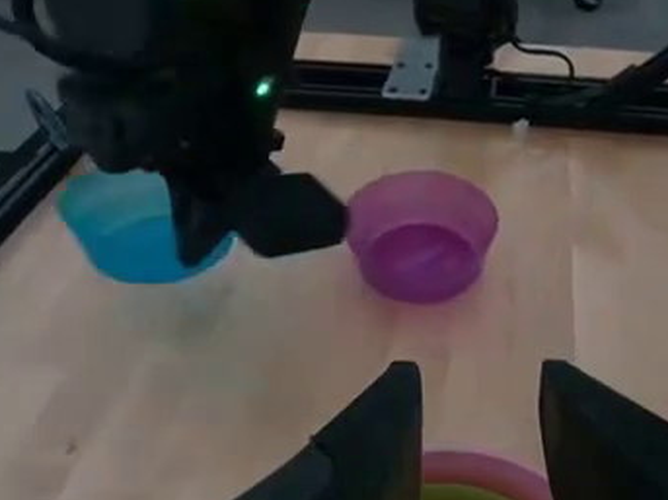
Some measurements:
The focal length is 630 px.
**Question:** how far in front of the tool tip is the teal-blue bowl near (137, 228), along the approach
A) 11.9 inches
B) 5.5 inches
C) 2.5 inches
D) 1.2 inches
**Answer:** A

**Question:** From the jaws, how far left or right is the teal-blue bowl near (137, 228)?
A) left: 8.0 inches
B) right: 8.0 inches
**Answer:** A

